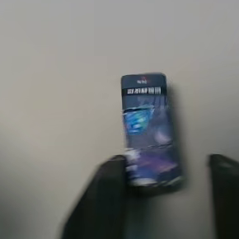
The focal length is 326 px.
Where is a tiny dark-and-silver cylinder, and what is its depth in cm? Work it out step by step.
Pixel: (148, 128)
Edge pixels: (146, 74), (157, 192)
Apparent span = √((157 − 146)² + (192 − 74)²) = 119 px
Real span ≈ 4.0 cm
Depth = focal length × real span ÷ apparent span = 326 × 4.0 ÷ 119 = 11.0 cm
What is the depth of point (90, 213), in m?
0.083
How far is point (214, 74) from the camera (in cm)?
12.1
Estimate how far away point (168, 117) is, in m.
0.103
